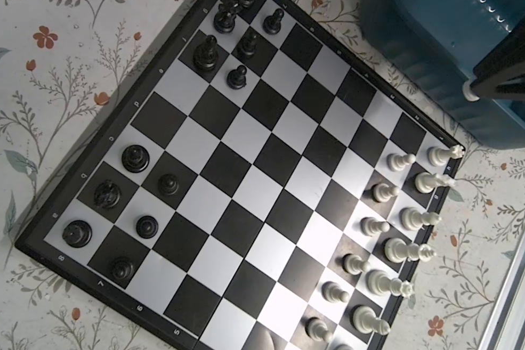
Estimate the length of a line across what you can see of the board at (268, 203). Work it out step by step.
Physical span: about 27.7 cm
Edge pixels: (175, 346), (361, 62)
Span in the image = sqrt((361 - 175)^2 + (346 - 62)^2) = 339 px
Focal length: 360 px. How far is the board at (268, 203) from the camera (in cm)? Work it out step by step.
Distance = focal length * physical span / span in the image = 360 * 27.7 / 339 = 29.4 cm
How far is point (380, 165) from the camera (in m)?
0.327
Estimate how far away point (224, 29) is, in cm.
30.0
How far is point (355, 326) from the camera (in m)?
0.297
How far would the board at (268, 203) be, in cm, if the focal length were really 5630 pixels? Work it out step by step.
Distance = focal length * physical span / span in the image = 5630 * 27.7 / 339 = 460.0 cm
